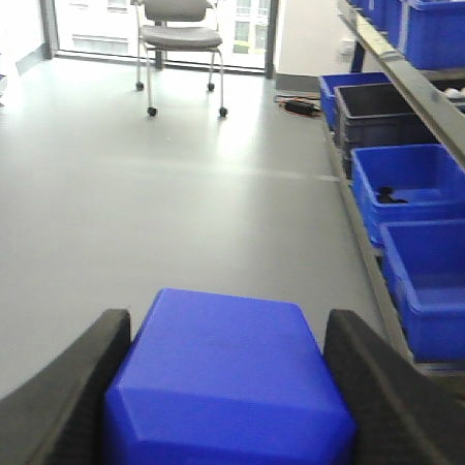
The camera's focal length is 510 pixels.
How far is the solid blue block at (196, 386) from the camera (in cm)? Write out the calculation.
Actual size ≈ 4.4 cm
Endpoints: (110, 386), (335, 386)
Size in the image = 335 − 110 = 225 px
Distance from the camera = focal length × actual size / size in the image = 510 × 4.4 / 225 = 10.0 cm
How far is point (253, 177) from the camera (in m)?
2.424
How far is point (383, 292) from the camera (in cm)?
141.0
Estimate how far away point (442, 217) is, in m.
1.490
